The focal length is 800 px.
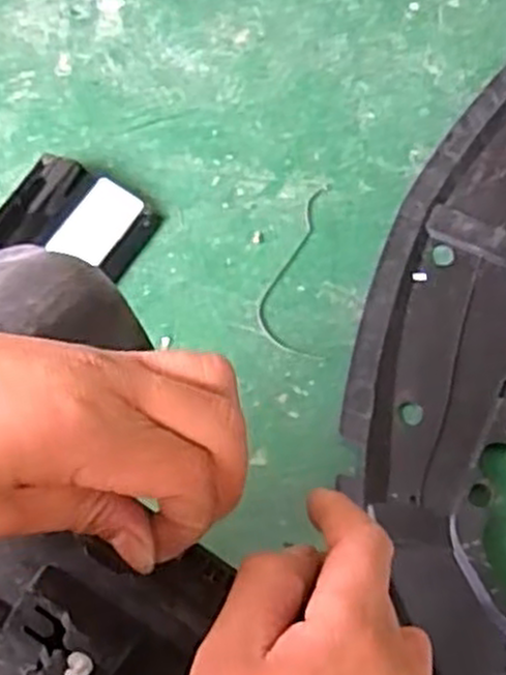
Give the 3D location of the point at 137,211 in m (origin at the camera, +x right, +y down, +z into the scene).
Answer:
(-0.170, -0.180, 1.256)

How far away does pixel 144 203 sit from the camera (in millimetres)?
1276

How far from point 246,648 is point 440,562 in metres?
0.805

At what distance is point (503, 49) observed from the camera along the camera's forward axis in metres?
1.436

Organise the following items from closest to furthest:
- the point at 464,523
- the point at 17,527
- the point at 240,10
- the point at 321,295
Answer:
the point at 17,527 < the point at 464,523 < the point at 321,295 < the point at 240,10

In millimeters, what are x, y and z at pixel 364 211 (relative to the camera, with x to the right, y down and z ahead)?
(176, -189, 1279)

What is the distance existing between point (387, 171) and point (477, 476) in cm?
52.5

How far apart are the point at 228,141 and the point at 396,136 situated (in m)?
0.273

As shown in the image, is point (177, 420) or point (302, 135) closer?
point (177, 420)

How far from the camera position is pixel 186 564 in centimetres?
33.8

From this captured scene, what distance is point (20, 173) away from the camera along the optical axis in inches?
51.81

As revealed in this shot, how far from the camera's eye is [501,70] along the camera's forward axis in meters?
1.395

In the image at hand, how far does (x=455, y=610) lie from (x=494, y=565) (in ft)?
0.253

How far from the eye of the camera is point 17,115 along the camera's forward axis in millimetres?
1375

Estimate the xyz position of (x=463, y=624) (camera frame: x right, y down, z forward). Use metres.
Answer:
(0.272, 0.372, 0.977)

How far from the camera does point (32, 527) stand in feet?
0.964

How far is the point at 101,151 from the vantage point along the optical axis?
1.335 m

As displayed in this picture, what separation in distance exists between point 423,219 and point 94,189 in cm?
49.7

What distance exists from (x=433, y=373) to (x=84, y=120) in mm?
691

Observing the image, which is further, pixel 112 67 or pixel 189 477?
pixel 112 67

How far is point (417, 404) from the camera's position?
1119 mm

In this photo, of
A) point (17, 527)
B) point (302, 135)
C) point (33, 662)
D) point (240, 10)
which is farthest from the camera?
point (240, 10)

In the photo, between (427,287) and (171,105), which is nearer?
(427,287)
